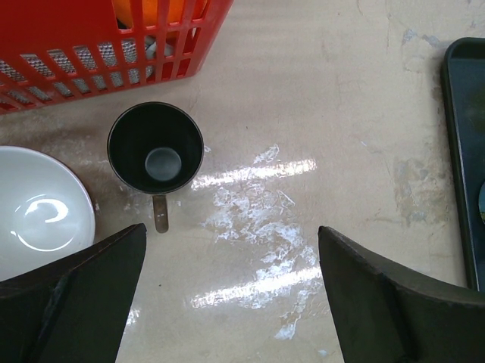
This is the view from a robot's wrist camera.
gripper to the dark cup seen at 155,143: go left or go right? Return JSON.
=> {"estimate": "left"}
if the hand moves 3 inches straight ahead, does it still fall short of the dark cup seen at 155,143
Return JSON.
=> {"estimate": true}
